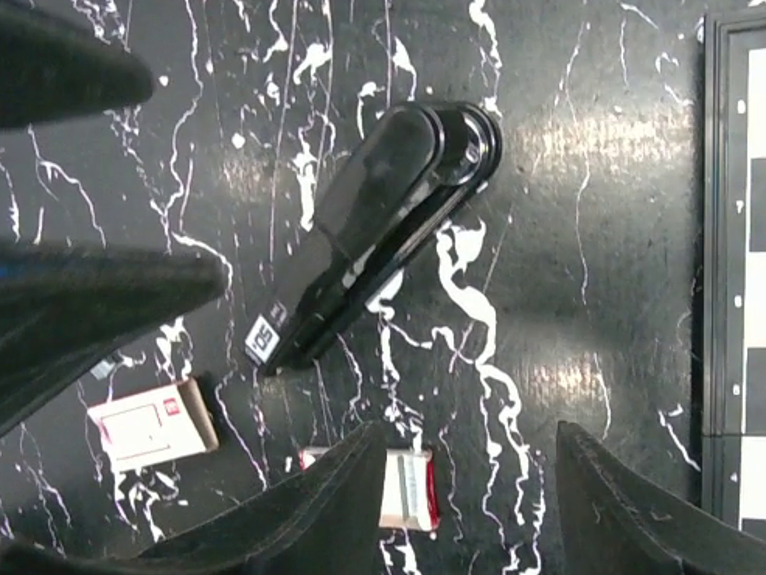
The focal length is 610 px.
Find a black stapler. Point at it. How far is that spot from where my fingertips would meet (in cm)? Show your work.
Where the fingertips would meet: pixel (468, 438), depth ≈ 14.9 cm
Black stapler: pixel (428, 156), depth ≈ 21.1 cm
Ahead = object depth − fingertip depth = 21.1 − 14.9 = 6.2 cm
Right of the fingertips ≈ -1.5 cm
Down from the fingertips ≈ -8.9 cm
Straight-line distance = √(ahead² + right² + down²) = √(6.2² + (-1.5)² + (-8.9)²) = 10.9 cm
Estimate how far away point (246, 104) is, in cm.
28.8
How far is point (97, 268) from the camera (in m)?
0.12
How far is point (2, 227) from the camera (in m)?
0.34
